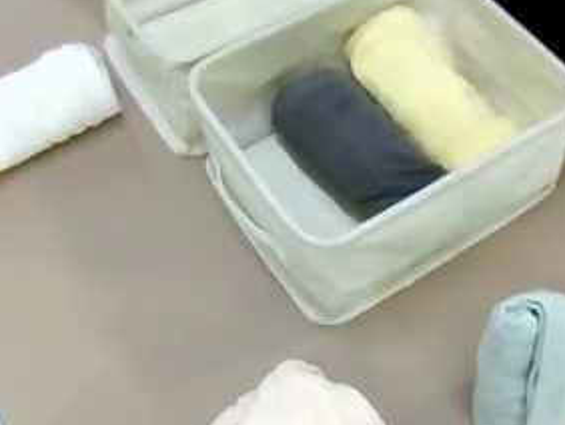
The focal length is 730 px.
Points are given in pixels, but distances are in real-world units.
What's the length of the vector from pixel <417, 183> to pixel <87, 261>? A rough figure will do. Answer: 0.32 meters or so.
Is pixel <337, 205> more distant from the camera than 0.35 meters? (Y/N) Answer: Y.
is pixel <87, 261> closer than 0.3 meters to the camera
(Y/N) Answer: N.
